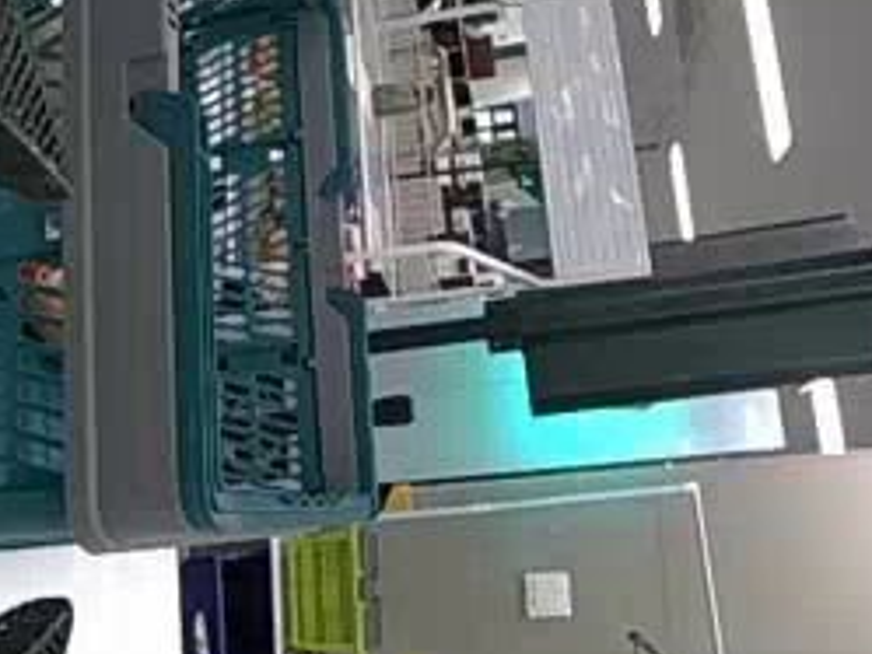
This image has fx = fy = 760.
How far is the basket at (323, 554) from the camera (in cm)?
206.4
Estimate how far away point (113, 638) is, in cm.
65.5
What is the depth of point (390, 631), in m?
2.29
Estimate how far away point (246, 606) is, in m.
2.10
